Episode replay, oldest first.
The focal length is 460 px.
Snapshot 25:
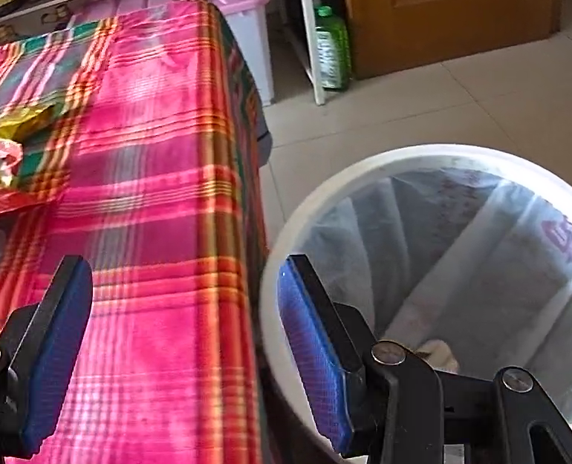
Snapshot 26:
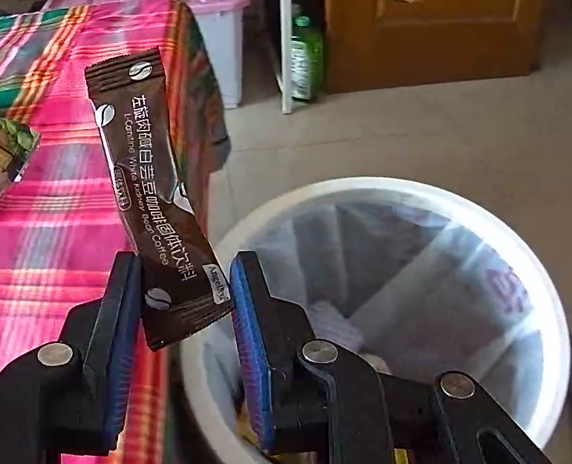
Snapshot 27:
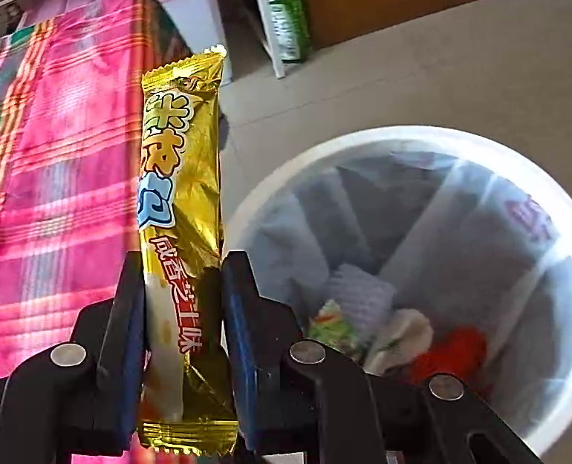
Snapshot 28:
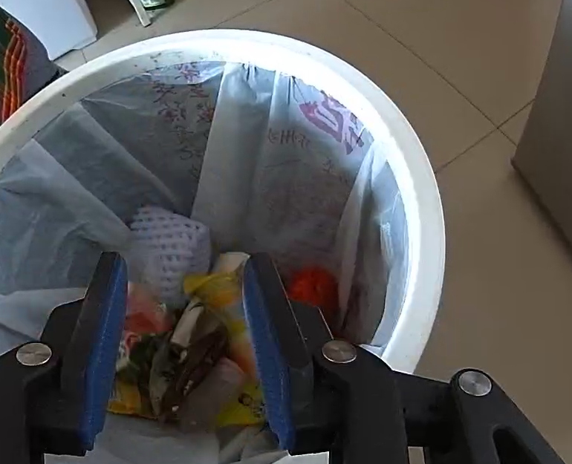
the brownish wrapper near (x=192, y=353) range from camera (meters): 0.28
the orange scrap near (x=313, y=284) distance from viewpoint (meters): 0.32
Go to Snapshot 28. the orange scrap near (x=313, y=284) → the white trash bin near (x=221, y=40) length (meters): 0.17
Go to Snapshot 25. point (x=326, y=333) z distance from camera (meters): 0.10
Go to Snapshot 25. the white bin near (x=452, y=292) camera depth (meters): 0.39
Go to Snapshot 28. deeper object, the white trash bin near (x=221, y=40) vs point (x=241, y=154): point (x=241, y=154)
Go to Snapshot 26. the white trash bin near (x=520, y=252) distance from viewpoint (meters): 0.30
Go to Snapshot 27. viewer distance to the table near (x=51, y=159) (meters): 0.29
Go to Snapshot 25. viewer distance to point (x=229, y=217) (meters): 0.26
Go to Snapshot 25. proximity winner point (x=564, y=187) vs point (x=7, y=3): point (x=564, y=187)
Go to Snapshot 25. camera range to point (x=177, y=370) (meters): 0.19
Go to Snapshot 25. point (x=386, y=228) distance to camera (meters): 0.36
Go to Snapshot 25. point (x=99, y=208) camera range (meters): 0.27
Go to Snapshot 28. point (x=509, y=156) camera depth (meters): 0.71
